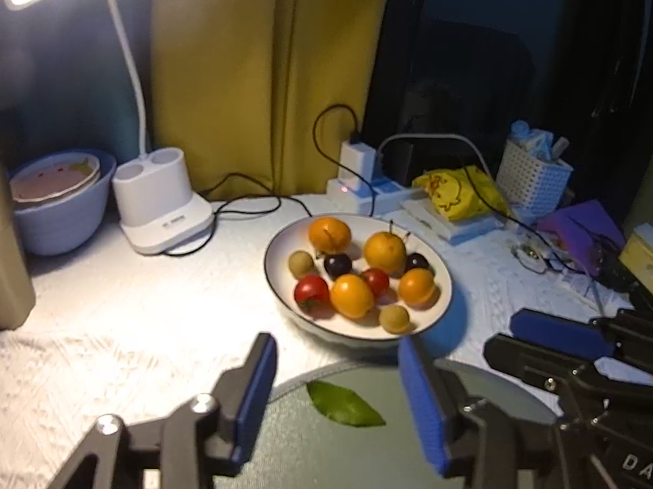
Would the lamp appear on the right or left if this photo were shown unmirrored? left
A person faces the camera. To push the green leaf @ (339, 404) toward the lamp, which way should they slide it, their right or left? right
Pulled directly away from the camera, would the green leaf lead the way ahead of the lamp? no
